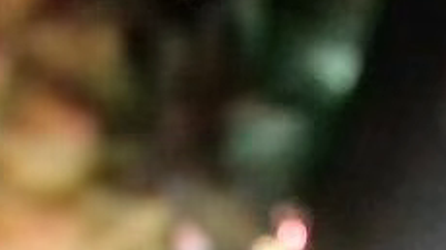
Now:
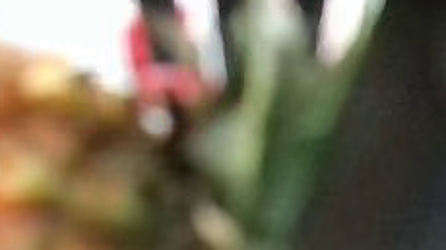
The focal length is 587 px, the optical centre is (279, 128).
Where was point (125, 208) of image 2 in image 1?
moved
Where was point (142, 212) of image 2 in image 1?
moved
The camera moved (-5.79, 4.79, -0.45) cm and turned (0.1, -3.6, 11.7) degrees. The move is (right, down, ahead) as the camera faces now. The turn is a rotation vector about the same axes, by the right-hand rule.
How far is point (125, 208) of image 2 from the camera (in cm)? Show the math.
Same point in image 1: it moved, so can't triangulate
Depth by eye ≈ 9.7 cm
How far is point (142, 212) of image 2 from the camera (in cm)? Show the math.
Same point in image 1: it moved, so can't triangulate
Depth by eye ≈ 10.3 cm
